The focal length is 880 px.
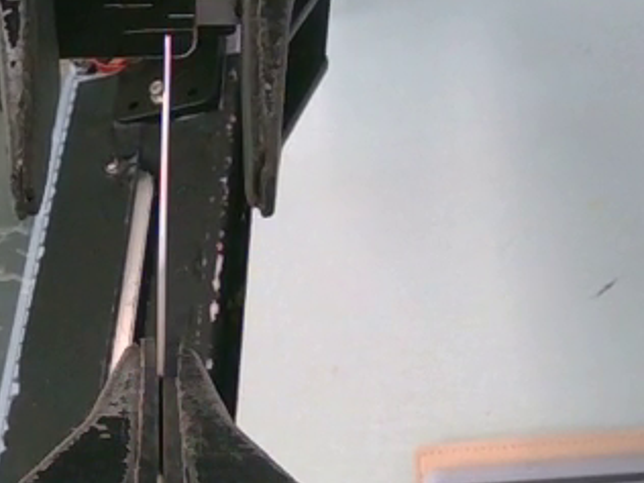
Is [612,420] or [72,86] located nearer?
[612,420]

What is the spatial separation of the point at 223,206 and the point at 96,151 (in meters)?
0.104

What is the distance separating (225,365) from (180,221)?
9.6 centimetres

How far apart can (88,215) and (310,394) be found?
186 mm

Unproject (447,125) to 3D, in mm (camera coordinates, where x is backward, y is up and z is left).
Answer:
(-473, 60, -62)

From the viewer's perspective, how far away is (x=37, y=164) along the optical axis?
6.88 inches

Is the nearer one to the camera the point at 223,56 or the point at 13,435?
the point at 13,435

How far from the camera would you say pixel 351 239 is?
1.492ft

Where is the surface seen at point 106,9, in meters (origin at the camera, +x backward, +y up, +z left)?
(-0.229, 0.062, 0.057)

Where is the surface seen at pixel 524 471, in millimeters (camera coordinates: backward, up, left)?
(-355, -89, -76)

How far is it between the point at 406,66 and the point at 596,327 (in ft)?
0.602

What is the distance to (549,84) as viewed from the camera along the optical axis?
0.467 meters

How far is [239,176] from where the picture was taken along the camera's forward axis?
499 millimetres

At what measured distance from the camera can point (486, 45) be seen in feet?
1.614

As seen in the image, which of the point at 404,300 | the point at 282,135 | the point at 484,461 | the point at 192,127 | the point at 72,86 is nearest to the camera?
the point at 282,135

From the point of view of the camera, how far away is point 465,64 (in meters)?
0.489

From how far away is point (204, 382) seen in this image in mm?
126

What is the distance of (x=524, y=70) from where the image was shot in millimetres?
476

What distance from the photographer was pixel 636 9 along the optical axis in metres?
0.474

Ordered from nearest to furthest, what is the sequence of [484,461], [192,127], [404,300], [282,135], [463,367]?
[282,135], [484,461], [463,367], [404,300], [192,127]

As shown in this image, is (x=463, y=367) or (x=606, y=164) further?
(x=606, y=164)

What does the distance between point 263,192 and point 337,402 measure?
246 millimetres

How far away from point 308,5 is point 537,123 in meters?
0.264
